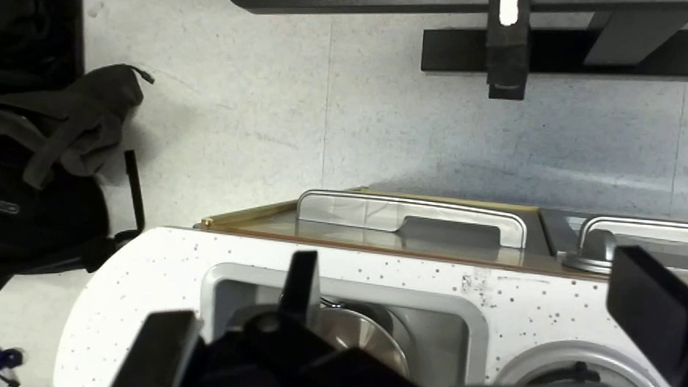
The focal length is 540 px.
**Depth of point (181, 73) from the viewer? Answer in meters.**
About 1.189 m.

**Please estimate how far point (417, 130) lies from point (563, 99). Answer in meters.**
About 0.274 m.

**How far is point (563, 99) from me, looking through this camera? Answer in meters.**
About 0.962 m from the camera.

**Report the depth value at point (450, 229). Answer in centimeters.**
It's about 58.1 cm away.

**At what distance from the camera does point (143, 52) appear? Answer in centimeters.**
About 121.8 cm from the camera.

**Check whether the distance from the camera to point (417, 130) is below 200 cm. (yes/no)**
Yes

